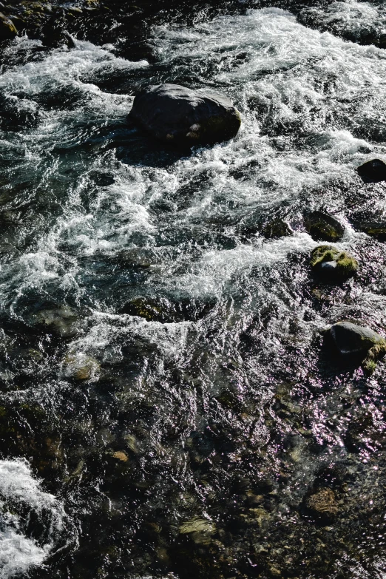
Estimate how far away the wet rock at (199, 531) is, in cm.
507.4
